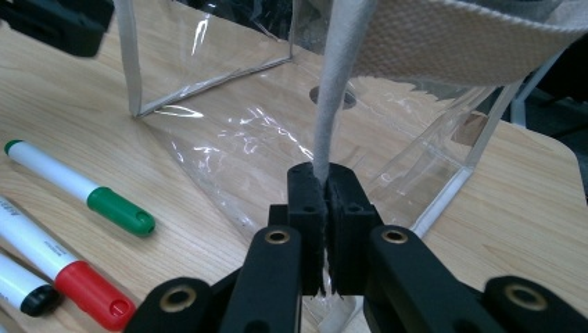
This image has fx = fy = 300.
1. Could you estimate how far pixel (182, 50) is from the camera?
Approximately 36.6 centimeters
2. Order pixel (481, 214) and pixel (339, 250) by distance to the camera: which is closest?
Pixel (339, 250)
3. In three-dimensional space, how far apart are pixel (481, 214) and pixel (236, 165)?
Approximately 20.2 centimeters
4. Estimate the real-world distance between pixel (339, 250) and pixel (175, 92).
Approximately 28.0 centimeters
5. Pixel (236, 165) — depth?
Approximately 24.7 centimeters
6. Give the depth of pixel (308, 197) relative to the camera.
Approximately 8.4 centimeters
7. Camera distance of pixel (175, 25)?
Approximately 41.0 centimeters
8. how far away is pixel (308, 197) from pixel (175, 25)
Approximately 41.7 centimeters
